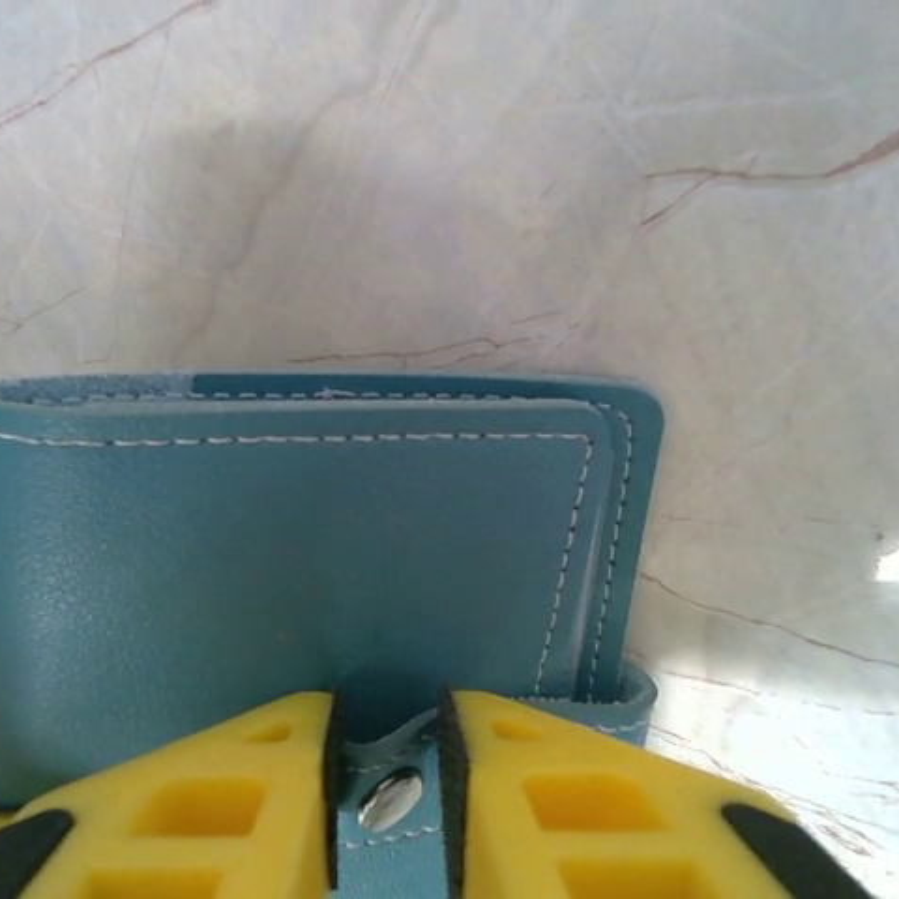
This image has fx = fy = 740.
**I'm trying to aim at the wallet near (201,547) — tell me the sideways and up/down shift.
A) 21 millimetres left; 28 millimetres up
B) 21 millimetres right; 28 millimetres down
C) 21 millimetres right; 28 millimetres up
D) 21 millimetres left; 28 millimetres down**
A

